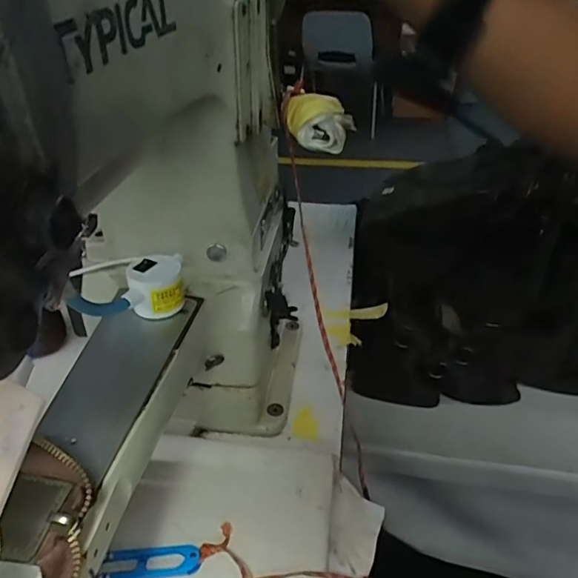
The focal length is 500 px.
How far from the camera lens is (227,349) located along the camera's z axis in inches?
15.85

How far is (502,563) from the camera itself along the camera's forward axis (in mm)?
802

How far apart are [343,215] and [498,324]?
0.962 ft

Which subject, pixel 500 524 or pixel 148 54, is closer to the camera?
pixel 148 54

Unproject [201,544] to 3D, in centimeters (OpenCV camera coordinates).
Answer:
(-6.2, 18.0, 35.4)

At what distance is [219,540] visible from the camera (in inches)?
14.03

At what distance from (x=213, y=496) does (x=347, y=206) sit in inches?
21.60

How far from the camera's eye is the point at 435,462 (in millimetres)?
687

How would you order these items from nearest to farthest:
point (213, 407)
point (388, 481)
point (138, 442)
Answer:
point (138, 442) → point (213, 407) → point (388, 481)

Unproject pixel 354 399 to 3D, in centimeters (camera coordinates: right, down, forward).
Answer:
(10.0, 17.0, 76.8)

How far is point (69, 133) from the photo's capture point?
163 millimetres

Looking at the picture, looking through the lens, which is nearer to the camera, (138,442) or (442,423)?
(138,442)

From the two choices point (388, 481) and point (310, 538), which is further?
point (388, 481)

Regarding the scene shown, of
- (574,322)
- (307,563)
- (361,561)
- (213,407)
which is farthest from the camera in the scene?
(574,322)

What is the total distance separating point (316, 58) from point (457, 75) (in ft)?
8.122

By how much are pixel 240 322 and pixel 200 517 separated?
5.76 inches

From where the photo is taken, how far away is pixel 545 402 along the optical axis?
77.4 centimetres

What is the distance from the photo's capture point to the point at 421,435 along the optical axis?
72.1cm

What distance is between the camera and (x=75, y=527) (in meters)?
0.219

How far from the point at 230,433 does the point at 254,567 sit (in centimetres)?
13.3

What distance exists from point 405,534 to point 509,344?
360mm

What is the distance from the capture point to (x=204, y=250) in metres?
0.376

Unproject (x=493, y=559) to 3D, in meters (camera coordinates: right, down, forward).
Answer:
(0.327, 0.431, 0.799)
